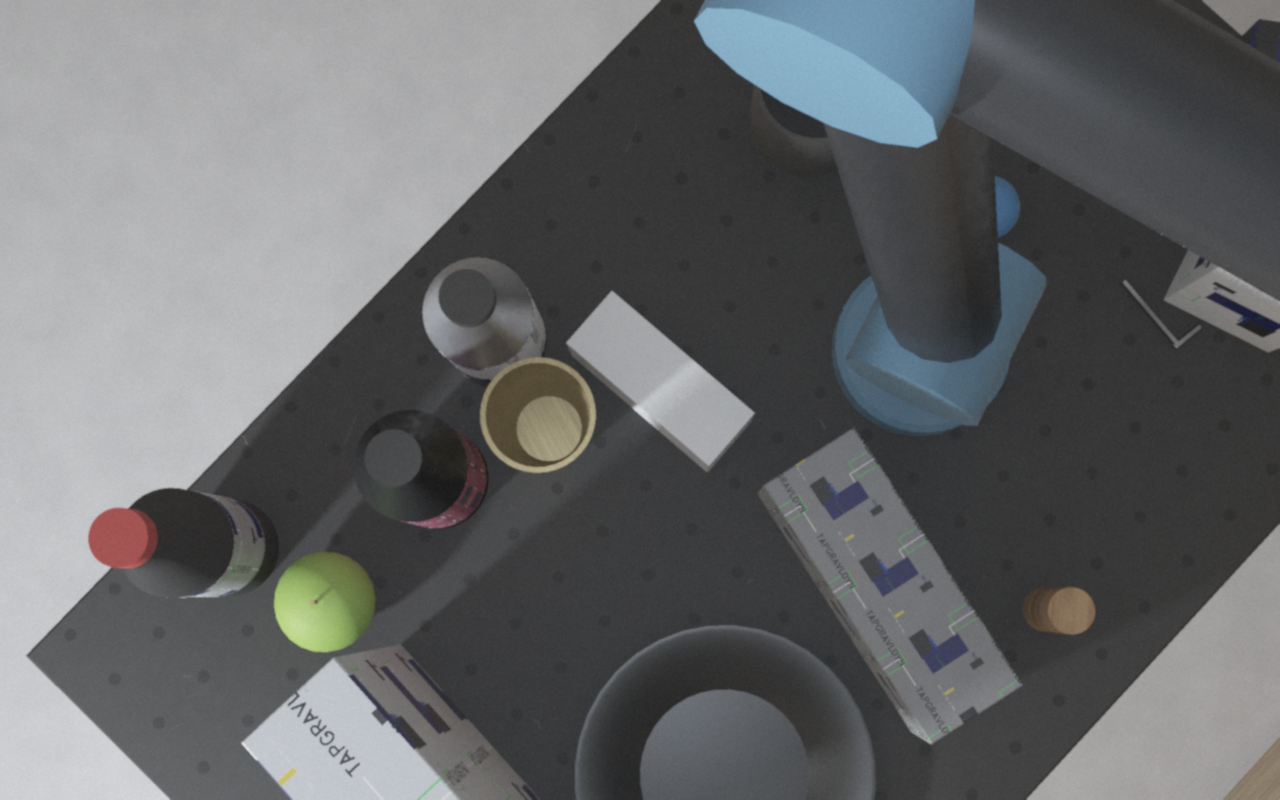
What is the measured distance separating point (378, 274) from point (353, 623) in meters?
0.844

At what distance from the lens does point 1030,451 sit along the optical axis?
1.136 m

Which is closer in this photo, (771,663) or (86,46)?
(771,663)

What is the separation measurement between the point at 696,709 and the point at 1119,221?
403 mm

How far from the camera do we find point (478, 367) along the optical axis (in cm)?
103.6

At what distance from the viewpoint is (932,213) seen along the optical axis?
716 millimetres

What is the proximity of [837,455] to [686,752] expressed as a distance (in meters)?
0.215

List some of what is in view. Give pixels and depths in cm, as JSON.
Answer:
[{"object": "block", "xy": [659, 381], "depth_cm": 108.2}]

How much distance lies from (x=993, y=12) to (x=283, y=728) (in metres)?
0.545

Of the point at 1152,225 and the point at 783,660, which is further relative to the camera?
the point at 783,660

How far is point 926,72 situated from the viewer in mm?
524

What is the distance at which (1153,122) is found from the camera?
54.0 cm

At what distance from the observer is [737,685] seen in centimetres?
111.9

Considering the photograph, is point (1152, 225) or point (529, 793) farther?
point (529, 793)

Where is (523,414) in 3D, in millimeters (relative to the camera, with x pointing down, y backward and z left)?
(9, -1141, 73)

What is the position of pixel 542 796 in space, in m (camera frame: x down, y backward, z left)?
(0.243, -1.120, 0.060)

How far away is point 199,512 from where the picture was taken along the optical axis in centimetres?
99.1

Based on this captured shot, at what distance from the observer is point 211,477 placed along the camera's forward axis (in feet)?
3.757
